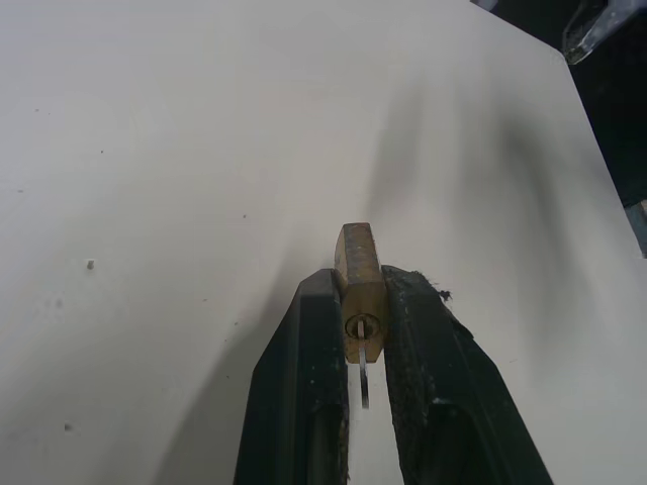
Is it the spot at (576, 245) or the spot at (490, 390) that's farther from the camera? -> the spot at (576, 245)
Point to the brass padlock, then give the depth in cm. -> (361, 288), 8.5 cm
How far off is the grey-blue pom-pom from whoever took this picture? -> no grey-blue pom-pom in this image
How far does the camera sit from the spot at (525, 230)? -> 22.6 cm
